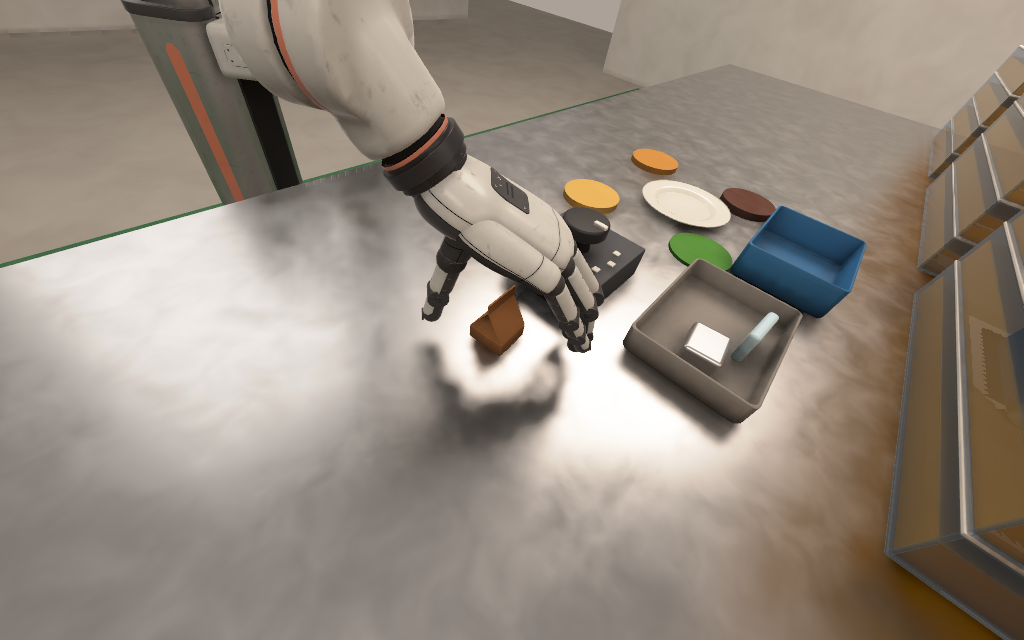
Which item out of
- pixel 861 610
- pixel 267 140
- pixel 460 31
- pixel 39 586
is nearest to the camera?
pixel 39 586

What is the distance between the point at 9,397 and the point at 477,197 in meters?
0.47

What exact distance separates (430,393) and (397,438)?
58 millimetres

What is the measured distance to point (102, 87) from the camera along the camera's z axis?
2588mm

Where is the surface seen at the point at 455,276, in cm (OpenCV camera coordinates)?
(-5.9, -4.5, 38.5)

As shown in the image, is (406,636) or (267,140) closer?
(406,636)

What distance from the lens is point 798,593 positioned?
31.7 centimetres

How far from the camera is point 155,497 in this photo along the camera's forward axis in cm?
30.2

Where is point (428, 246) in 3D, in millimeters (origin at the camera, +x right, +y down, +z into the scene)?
(-128, -113, 568)

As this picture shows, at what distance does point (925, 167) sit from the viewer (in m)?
1.16

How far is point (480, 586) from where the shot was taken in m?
0.29

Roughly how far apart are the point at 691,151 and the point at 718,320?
662mm

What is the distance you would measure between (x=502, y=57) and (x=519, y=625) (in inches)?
217.14

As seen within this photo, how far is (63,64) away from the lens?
2757 millimetres

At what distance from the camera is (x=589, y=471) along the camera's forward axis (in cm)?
36.4

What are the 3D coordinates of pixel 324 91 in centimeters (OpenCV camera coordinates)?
(-10.3, -12.5, 20.3)

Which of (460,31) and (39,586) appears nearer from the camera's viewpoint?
(39,586)

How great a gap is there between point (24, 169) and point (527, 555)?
10.075 feet

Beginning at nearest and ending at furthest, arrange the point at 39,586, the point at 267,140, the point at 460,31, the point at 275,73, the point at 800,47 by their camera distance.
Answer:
1. the point at 275,73
2. the point at 39,586
3. the point at 267,140
4. the point at 800,47
5. the point at 460,31

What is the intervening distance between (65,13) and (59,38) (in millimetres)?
278

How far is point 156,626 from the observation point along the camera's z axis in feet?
0.83

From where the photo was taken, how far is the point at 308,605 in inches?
10.62
